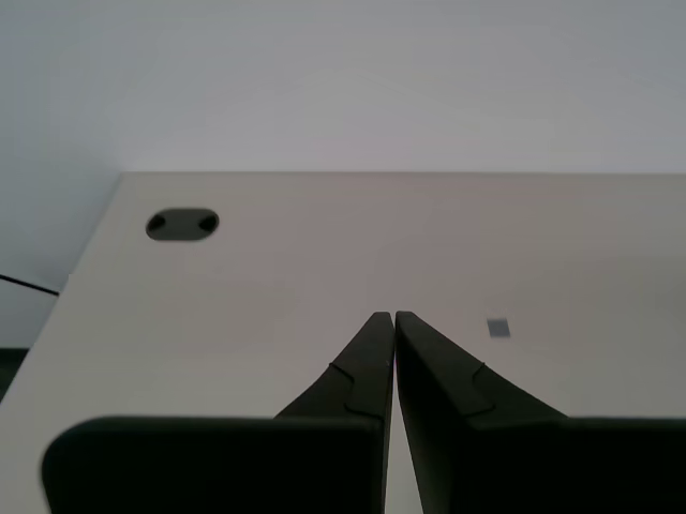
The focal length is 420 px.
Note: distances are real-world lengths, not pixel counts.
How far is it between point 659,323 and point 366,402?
524mm

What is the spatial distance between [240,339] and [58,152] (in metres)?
0.385

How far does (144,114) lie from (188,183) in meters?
0.115

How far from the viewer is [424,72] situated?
48.6 cm

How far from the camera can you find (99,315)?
47.5cm

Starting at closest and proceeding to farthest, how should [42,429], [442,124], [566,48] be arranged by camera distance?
[42,429]
[566,48]
[442,124]

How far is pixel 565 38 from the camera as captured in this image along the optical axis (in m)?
0.453

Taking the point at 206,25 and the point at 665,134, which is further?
the point at 665,134

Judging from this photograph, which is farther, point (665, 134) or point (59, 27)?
point (665, 134)

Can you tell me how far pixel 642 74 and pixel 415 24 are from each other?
0.275 m

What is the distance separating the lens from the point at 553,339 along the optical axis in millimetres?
449

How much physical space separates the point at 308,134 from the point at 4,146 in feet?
1.342

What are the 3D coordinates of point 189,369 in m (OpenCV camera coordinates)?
(-0.168, 0.113, 0.432)

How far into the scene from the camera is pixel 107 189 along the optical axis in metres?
0.622

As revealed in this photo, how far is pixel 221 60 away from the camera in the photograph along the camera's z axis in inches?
18.63

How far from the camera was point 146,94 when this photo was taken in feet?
1.656

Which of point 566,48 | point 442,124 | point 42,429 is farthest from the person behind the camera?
point 442,124

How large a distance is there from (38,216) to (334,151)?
1.581 ft

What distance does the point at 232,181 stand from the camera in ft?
2.008

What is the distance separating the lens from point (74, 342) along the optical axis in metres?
0.454

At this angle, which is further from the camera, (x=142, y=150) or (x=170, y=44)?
(x=142, y=150)

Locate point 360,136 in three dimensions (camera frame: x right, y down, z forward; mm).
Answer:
(12, -164, 555)

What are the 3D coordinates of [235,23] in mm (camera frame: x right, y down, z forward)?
(-124, -253, 442)
